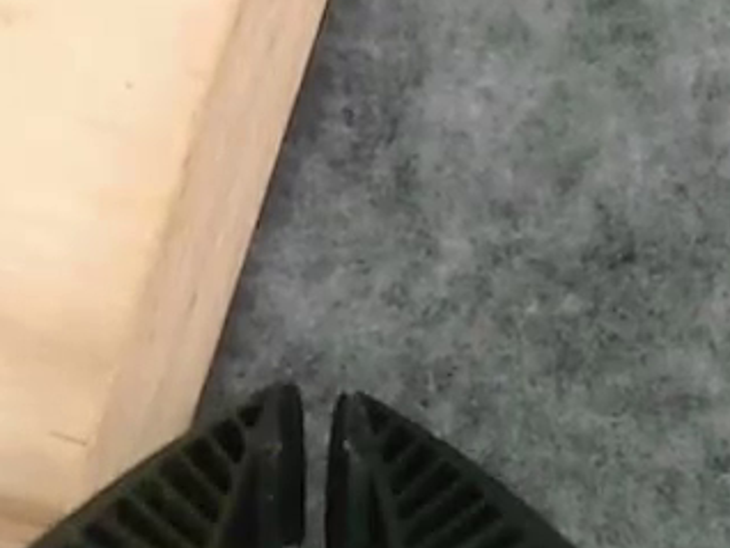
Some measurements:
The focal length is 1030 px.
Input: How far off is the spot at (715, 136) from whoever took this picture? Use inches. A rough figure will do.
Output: 6 in
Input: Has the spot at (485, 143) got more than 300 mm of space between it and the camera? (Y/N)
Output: N
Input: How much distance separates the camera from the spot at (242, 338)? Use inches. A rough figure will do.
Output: 5 in
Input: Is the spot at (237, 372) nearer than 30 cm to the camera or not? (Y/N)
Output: Y
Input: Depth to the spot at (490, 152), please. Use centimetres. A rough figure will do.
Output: 15 cm
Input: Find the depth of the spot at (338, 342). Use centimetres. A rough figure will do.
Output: 14 cm
